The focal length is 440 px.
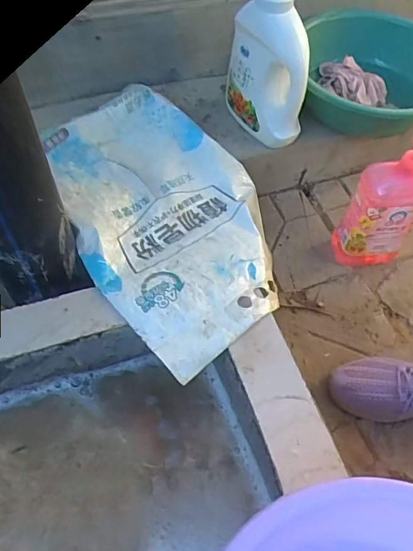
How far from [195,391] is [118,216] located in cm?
31.2

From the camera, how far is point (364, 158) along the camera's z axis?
97.6 cm

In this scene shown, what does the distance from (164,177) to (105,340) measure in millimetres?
318

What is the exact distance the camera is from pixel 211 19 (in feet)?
2.99

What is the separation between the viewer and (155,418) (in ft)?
2.20

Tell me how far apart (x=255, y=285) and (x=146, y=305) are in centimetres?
16.3

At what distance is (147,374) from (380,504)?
1.325 feet

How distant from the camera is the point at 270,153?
857 millimetres

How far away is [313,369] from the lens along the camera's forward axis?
0.73m

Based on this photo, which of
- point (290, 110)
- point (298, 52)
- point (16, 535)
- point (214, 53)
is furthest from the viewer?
point (214, 53)

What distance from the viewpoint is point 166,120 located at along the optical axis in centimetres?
85.0

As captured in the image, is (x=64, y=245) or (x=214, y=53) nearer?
(x=64, y=245)

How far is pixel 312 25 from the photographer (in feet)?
3.11

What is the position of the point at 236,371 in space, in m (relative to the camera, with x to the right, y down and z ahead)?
(0.040, 0.127, 0.586)

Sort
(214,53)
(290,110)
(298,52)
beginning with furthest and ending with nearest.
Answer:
1. (214,53)
2. (290,110)
3. (298,52)

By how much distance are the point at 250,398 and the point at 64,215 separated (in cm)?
36.6

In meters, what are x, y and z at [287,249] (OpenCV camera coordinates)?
(0.160, -0.052, 0.880)

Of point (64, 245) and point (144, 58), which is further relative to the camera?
point (144, 58)

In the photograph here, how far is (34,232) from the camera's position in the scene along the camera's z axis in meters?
0.60

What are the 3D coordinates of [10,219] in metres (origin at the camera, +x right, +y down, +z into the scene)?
(-0.251, -0.071, 0.566)

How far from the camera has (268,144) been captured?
0.85m

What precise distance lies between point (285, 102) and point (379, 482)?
0.66 meters

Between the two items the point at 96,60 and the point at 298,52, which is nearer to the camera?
the point at 298,52
